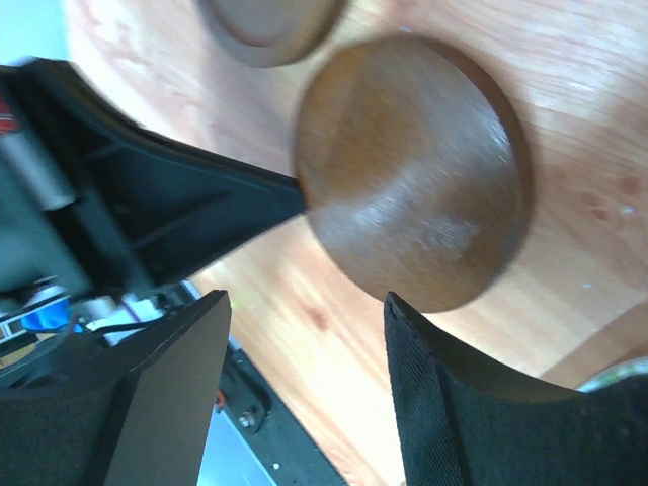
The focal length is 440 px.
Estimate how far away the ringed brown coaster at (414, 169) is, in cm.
16.2
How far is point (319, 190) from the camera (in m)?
0.20
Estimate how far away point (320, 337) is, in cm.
26.8
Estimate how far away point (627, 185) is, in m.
0.12
